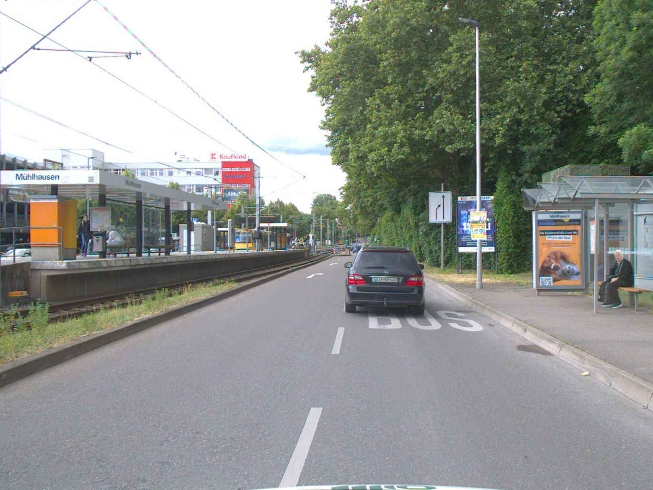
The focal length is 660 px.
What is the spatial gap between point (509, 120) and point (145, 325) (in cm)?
2362

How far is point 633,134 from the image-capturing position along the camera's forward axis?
2559 centimetres

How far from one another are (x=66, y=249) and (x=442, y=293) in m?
12.6

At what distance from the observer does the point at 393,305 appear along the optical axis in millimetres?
13614

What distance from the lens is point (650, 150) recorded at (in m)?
24.3

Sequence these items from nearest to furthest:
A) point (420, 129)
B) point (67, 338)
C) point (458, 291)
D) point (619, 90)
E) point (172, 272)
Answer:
point (67, 338) < point (458, 291) < point (619, 90) < point (172, 272) < point (420, 129)

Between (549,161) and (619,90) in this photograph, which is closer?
(619,90)

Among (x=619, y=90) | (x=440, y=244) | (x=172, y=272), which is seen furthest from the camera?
(x=440, y=244)

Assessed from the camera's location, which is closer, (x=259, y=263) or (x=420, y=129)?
(x=420, y=129)

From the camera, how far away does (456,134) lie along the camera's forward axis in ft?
104

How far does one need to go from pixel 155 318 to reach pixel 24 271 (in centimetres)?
771

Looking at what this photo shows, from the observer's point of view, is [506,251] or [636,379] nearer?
[636,379]

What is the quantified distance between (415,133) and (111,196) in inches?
601

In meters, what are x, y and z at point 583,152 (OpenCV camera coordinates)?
(13.61, -4.64, 34.37)

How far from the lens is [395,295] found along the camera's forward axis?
44.5 ft

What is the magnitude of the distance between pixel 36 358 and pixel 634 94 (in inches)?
964

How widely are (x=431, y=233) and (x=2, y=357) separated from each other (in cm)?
3349

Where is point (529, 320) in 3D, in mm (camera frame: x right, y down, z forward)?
(3776, 1338, 12140)

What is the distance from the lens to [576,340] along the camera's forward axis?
9583mm

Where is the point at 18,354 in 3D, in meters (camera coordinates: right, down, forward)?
(-3.86, 1.30, 8.40)

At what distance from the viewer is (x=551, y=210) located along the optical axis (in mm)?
17577

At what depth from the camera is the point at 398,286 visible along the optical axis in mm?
13559

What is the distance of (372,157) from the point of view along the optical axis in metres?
33.7
